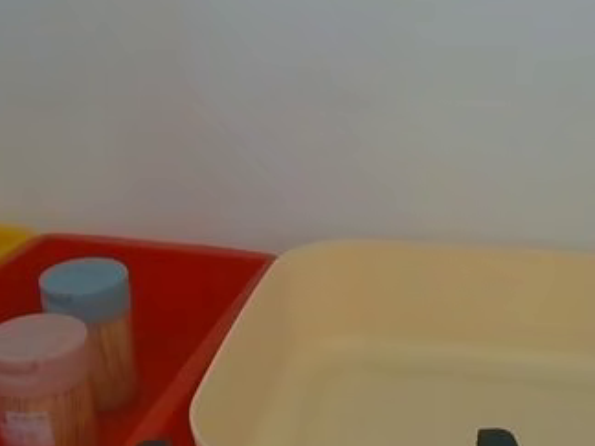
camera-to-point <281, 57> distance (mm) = 430
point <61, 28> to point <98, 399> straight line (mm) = 236
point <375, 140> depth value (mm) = 430
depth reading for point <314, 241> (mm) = 466
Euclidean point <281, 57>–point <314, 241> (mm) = 115
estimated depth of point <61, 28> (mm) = 467
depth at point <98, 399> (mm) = 391
